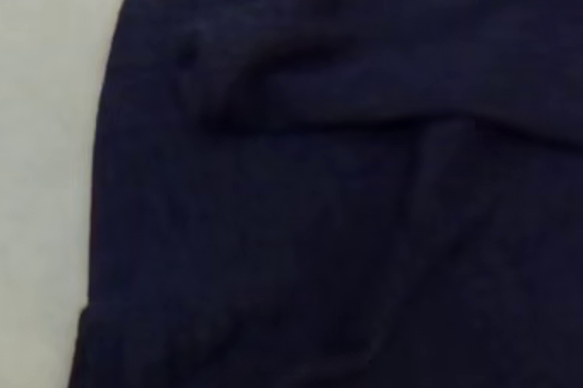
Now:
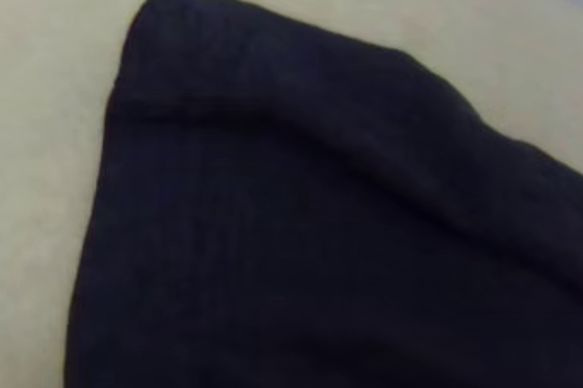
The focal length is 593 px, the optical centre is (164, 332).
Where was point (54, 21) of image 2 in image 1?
out of view
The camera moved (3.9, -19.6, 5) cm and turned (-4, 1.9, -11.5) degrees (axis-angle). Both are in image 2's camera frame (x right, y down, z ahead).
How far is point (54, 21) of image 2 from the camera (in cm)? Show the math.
Same point in image 1: out of view, so can't triangulate
Estimated depth ≈ 16.4 cm
